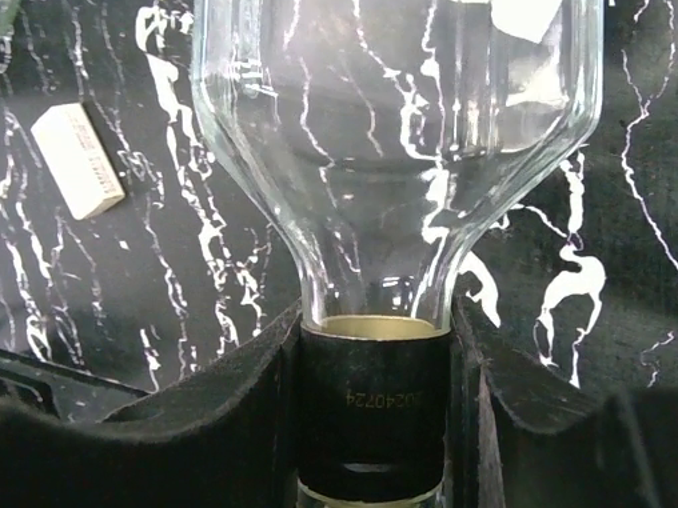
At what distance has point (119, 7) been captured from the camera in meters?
0.286

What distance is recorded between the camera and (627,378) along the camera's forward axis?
0.189 meters

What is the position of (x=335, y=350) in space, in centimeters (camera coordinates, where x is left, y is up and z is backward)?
(0.0, -1.8, -10.9)

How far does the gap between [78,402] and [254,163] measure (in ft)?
1.328

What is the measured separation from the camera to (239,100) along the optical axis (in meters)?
0.098

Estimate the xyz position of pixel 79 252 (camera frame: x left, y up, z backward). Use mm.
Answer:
(157, 1, -377)

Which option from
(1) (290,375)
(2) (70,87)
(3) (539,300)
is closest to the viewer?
(1) (290,375)

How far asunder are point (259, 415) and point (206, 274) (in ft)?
0.754

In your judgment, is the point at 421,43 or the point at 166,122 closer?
the point at 421,43

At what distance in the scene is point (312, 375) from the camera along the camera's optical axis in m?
0.112

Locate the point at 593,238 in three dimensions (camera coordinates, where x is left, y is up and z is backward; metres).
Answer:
(-0.084, 0.005, -0.182)

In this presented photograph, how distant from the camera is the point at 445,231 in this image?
10.6cm

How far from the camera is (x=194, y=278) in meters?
0.316

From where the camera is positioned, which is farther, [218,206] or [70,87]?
[70,87]

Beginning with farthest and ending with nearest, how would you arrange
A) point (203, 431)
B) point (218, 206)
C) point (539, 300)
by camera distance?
point (218, 206) > point (539, 300) > point (203, 431)

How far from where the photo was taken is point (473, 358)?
0.095 m

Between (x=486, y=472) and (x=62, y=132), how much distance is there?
31.3 cm

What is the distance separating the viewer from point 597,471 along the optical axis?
41 millimetres

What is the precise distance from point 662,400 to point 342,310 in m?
0.083

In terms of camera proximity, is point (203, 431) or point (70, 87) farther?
point (70, 87)

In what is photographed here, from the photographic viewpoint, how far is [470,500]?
0.089m

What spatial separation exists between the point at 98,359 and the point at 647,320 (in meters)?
0.347
